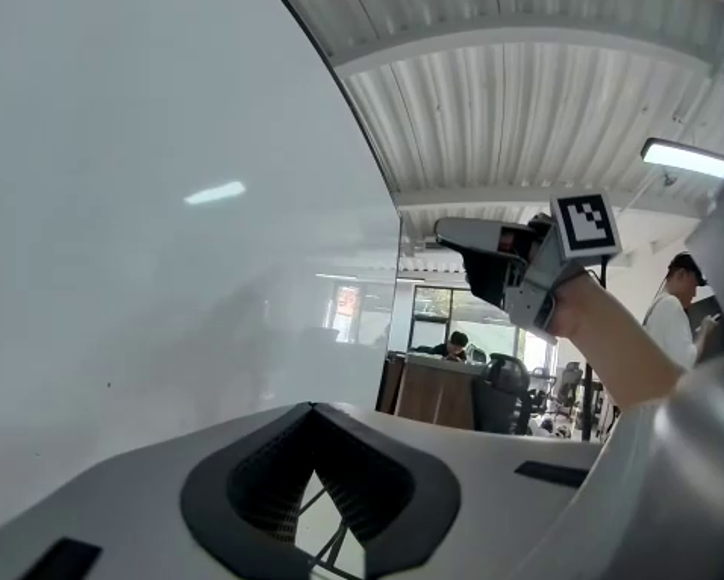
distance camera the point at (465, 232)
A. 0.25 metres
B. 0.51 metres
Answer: A
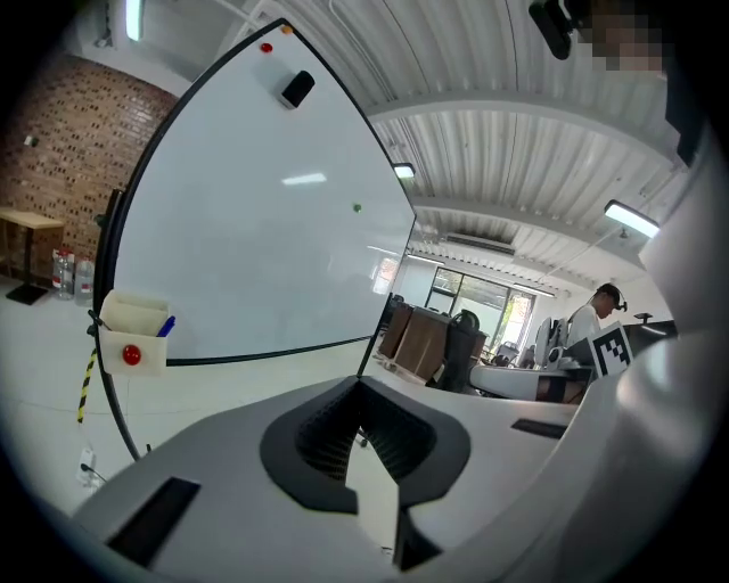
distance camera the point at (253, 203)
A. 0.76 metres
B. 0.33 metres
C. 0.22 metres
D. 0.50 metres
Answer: B
